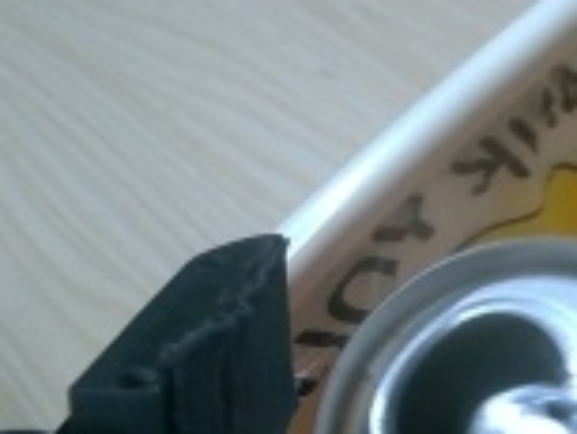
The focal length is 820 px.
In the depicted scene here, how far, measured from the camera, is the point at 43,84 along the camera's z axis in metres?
0.40

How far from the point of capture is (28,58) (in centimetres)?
41.5

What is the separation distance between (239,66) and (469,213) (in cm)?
23.9

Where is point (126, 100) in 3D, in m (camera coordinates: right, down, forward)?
(-0.067, -0.051, 0.382)

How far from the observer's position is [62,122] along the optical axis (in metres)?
0.39

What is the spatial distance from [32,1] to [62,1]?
16mm

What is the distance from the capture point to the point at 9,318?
0.33 metres

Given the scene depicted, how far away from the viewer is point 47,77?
405mm

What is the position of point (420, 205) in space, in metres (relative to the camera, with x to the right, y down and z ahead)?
(0.023, -0.002, 0.142)

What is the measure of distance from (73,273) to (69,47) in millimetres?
129

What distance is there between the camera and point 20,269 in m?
0.34

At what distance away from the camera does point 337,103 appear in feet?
1.15

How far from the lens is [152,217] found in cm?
34.1

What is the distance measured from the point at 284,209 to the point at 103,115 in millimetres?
103

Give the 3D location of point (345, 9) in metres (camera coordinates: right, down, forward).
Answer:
(0.027, -0.095, 0.382)

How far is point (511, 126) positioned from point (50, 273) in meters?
0.23

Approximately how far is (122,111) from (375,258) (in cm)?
25.7

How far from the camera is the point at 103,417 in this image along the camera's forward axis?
0.228 ft
